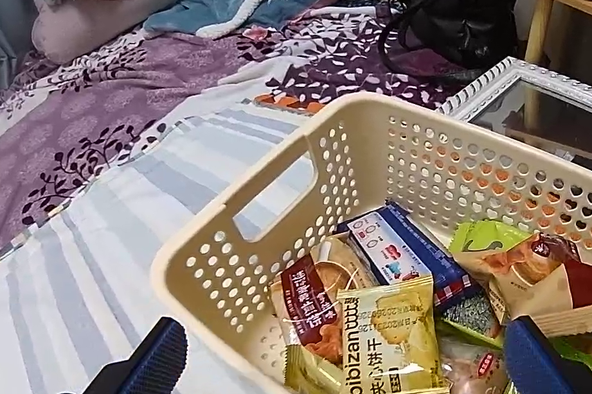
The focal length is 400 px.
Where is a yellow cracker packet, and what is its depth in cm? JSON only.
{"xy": [390, 347], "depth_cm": 18.2}
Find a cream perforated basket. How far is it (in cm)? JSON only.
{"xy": [372, 147], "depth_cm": 29.1}
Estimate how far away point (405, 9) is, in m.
0.72
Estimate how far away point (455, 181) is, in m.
0.26
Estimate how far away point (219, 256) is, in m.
0.22
